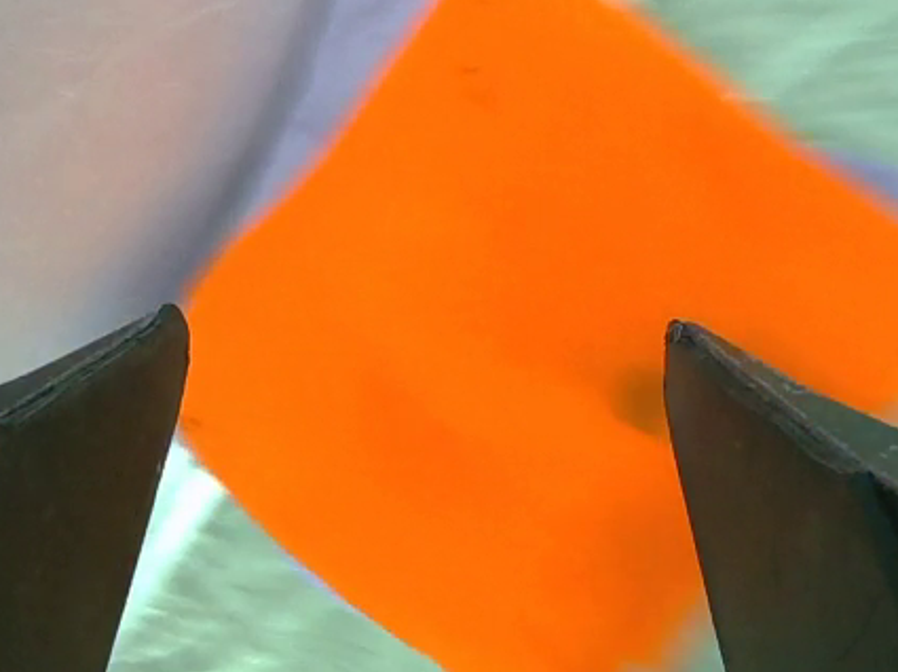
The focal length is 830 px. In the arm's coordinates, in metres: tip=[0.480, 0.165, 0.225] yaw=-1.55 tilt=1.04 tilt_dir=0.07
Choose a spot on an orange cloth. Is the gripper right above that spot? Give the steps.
Orange cloth: pixel (423, 396)
Spot straight below the gripper: (476, 350)
Offset right in the picture ≈ -0.017 m
Offset up in the picture ≈ -0.016 m
Picture right, in the arm's axes = (cos(yaw), sin(yaw)) = (cos(-1.55), sin(-1.55)) = (0.021, -1.000)
Picture up, in the arm's axes = (-sin(yaw), cos(yaw)) = (1.000, 0.021)
Move = offset right * picture right + offset up * picture up = -0.017 * (0.021, -1.000) + (-0.016) * (1.000, 0.021) = (-0.016, 0.017) m
Target = tip + move = (0.480, 0.165) + (-0.016, 0.017) = (0.464, 0.182) m
Distance to move = sqrt((-0.016)^2 + 0.017^2) = 0.023 m
Lined up (within 0.02 m)? 0.023 >= 0.02, so no
